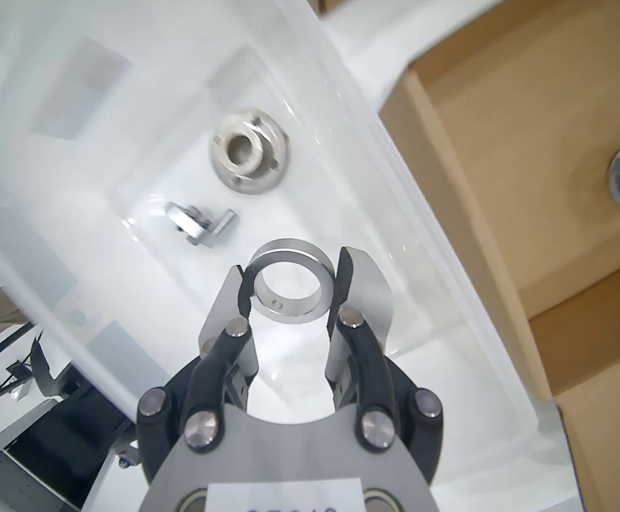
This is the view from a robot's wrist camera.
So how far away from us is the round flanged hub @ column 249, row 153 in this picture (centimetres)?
16.1cm
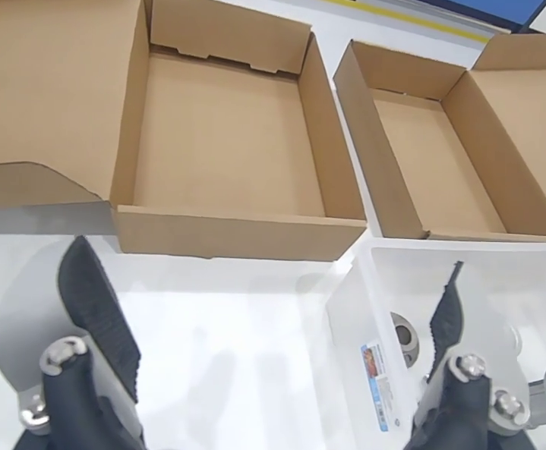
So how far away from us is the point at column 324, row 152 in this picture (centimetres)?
42.8cm
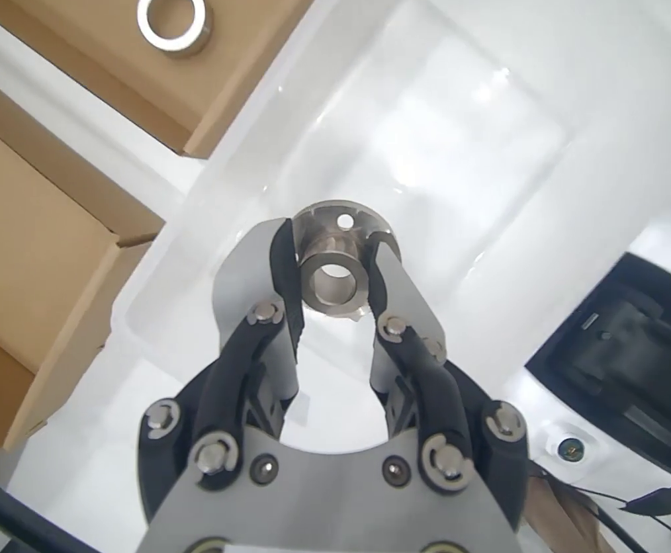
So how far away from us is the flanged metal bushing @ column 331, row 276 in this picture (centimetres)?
13.5cm
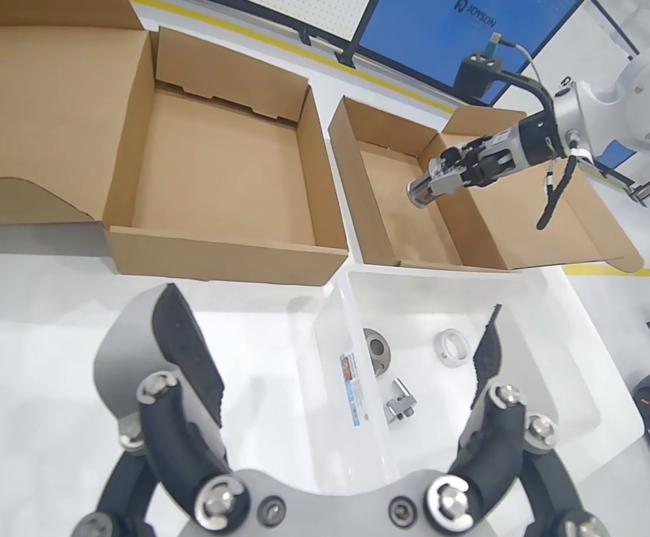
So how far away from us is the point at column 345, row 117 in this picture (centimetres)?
49.5cm
